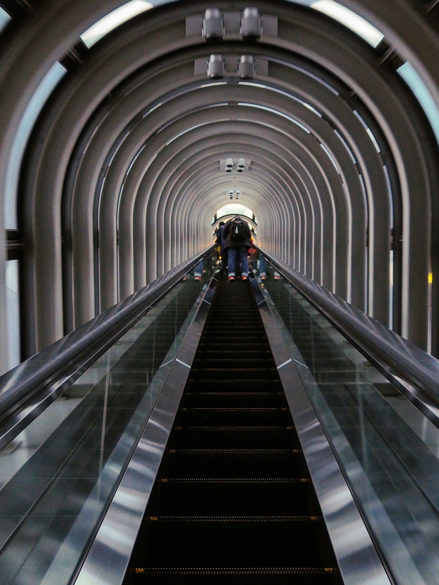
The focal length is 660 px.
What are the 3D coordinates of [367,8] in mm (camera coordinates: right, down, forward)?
(1745, -3361, 7753)

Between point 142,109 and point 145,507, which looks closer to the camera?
point 145,507

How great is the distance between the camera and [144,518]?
3726 mm

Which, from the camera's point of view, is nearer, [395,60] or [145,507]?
[145,507]

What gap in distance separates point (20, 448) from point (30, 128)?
30.3 feet

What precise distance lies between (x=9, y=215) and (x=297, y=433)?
24.3 ft

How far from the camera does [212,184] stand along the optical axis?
37.2 meters

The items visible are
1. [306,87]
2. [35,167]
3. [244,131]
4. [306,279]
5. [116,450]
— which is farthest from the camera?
[244,131]

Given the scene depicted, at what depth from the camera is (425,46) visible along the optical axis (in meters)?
7.72

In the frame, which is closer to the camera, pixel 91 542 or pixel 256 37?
pixel 91 542

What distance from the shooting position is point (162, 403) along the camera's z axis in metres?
5.70

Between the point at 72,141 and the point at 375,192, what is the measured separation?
607cm

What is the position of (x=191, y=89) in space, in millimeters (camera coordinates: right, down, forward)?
(-676, -4857, 15782)

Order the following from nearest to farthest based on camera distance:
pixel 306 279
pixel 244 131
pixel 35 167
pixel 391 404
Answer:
pixel 391 404 < pixel 306 279 < pixel 35 167 < pixel 244 131

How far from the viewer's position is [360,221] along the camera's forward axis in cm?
1556

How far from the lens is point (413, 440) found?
2968 millimetres

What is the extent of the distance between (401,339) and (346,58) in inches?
315

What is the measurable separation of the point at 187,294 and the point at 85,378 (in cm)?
676

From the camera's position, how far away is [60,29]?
805 cm

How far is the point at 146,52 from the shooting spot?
11.0 m

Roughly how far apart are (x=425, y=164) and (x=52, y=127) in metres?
6.19

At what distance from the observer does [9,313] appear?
1076 centimetres

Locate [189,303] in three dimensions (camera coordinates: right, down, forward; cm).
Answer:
(-48, 18, 1061)
